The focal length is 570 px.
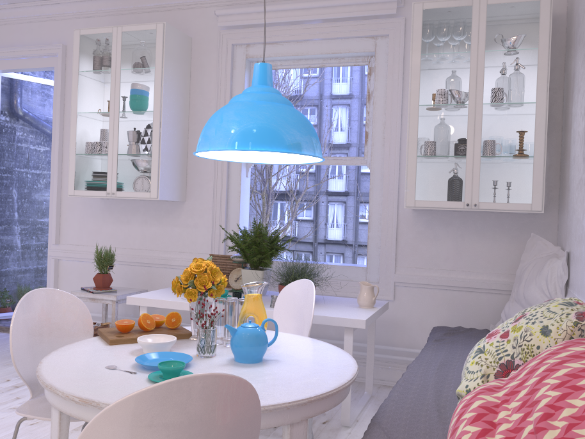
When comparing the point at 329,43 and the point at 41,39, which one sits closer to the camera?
the point at 329,43

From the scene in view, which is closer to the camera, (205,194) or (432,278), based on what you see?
(432,278)

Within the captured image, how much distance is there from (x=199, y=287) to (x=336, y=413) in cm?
153

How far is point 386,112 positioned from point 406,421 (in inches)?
101

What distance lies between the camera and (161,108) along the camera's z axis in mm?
4193

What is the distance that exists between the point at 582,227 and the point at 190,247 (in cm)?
289

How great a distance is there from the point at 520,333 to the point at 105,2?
170 inches

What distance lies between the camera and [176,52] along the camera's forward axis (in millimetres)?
4348

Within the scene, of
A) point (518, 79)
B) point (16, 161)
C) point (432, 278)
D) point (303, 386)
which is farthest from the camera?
point (16, 161)

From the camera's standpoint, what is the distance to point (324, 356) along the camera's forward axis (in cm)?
219

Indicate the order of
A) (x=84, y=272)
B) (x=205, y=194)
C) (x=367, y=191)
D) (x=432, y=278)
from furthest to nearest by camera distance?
1. (x=367, y=191)
2. (x=84, y=272)
3. (x=205, y=194)
4. (x=432, y=278)

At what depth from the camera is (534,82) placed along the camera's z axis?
11.0 ft

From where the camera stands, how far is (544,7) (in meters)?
3.32

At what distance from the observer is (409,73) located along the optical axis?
157 inches

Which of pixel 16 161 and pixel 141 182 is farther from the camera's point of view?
pixel 16 161

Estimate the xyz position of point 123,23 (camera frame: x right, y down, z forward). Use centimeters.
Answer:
(-141, -163, 476)

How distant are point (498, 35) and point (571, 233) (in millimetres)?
1271

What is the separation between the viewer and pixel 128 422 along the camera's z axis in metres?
1.11

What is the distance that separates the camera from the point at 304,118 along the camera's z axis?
2.35 meters

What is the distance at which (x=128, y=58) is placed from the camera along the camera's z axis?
168 inches

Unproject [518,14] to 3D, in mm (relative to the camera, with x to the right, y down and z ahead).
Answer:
(1354, -1228, 3372)

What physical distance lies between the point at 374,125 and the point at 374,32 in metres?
0.66

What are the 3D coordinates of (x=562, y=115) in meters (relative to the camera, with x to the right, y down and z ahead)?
(1.75, -0.67, 3.65)
